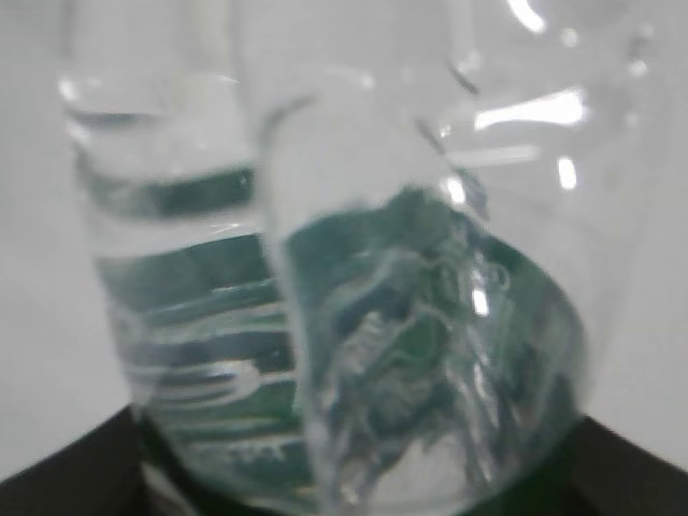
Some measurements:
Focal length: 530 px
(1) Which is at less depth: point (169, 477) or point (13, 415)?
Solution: Point (169, 477) is the nearer one.
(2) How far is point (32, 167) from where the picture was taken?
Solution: Depth: 276 millimeters.
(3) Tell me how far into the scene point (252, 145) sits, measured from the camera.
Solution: Somewhere near 308 millimeters.
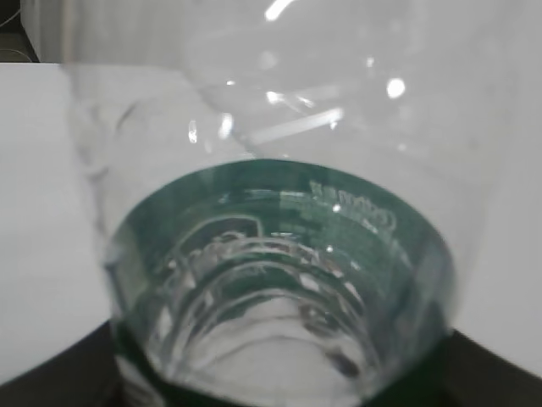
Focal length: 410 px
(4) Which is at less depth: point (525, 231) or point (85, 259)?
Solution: Point (525, 231) is the nearer one.
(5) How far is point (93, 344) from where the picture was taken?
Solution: Depth: 77 millimeters.
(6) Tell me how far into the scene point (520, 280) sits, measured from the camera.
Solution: Somewhere near 380 millimeters.
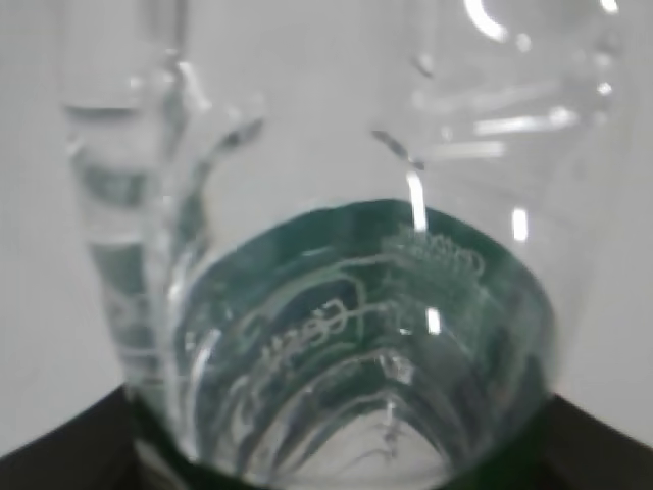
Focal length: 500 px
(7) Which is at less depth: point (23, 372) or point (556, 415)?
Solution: Point (556, 415) is the nearer one.
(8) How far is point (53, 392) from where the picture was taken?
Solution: Depth: 325 millimeters.
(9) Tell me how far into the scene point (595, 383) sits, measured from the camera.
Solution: Somewhere near 328 millimeters.
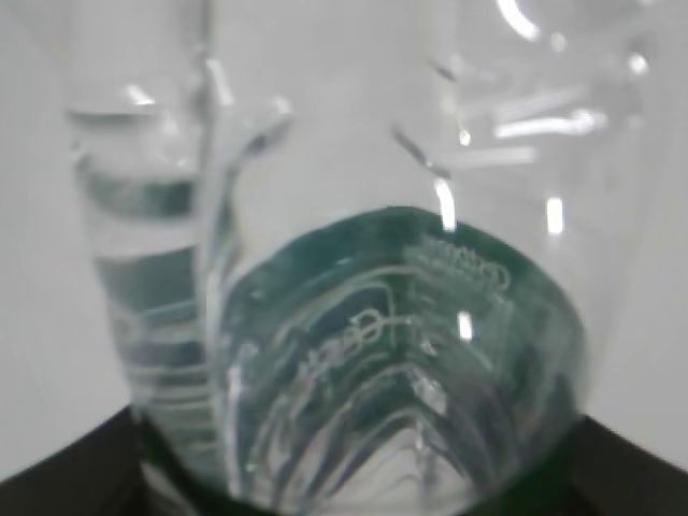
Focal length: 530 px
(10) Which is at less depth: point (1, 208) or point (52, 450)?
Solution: Point (1, 208) is the nearer one.
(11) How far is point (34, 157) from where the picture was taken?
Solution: Depth: 282 millimeters.
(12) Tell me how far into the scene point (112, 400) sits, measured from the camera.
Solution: Somewhere near 353 millimeters.
